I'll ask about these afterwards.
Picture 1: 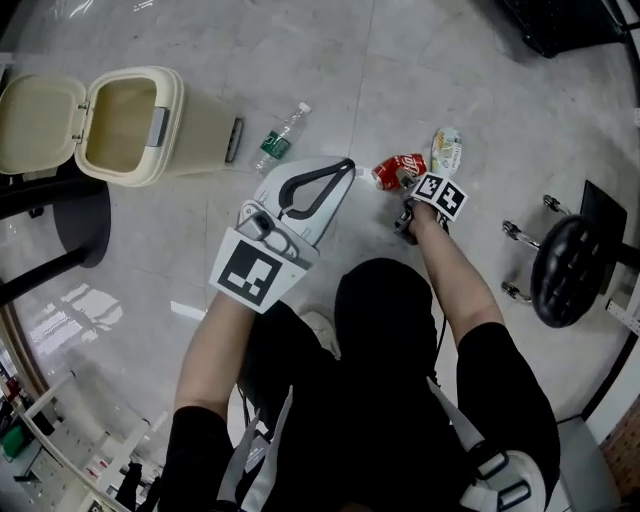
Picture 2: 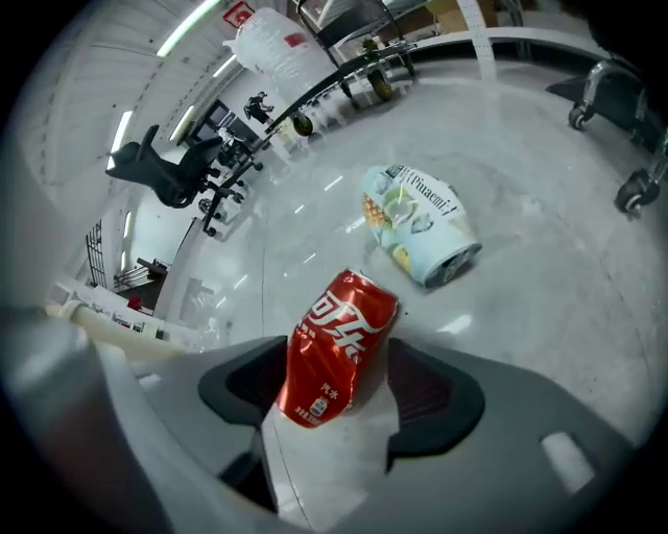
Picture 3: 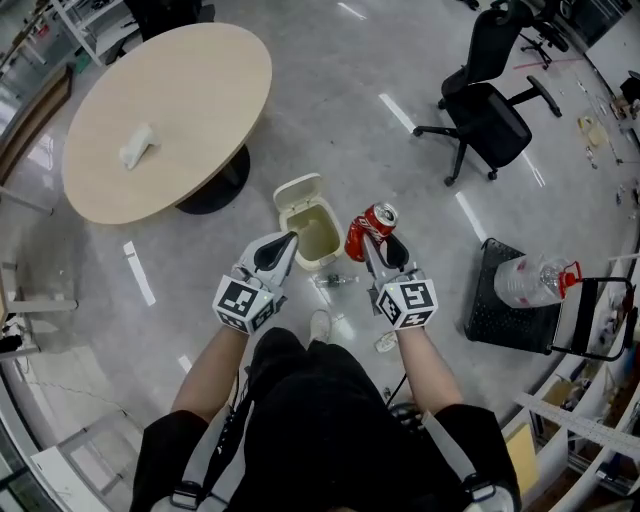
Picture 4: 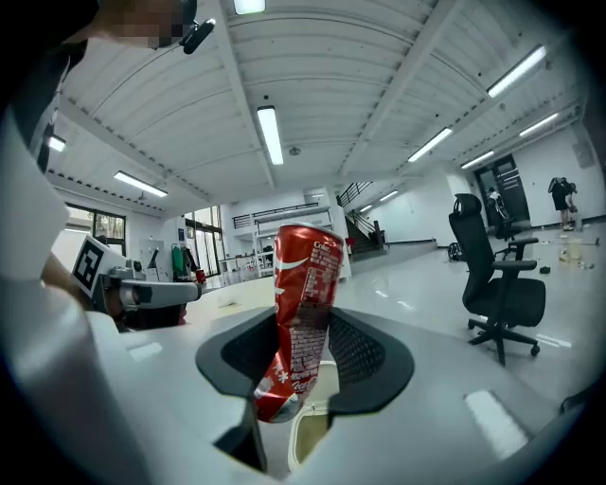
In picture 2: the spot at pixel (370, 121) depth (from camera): 37.3 centimetres.
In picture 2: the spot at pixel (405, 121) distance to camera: 28.1 centimetres.
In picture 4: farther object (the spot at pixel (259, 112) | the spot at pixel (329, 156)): The spot at pixel (329, 156).
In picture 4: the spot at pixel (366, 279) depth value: 301.6 centimetres.
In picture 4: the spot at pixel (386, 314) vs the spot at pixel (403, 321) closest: The spot at pixel (403, 321).
